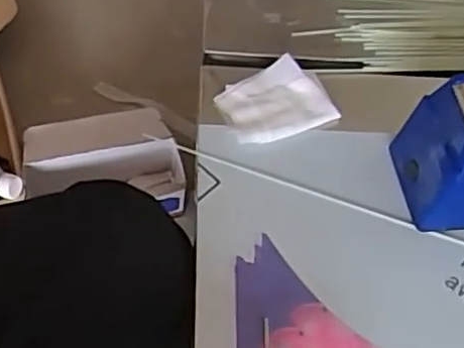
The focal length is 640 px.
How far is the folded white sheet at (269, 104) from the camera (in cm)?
48.2
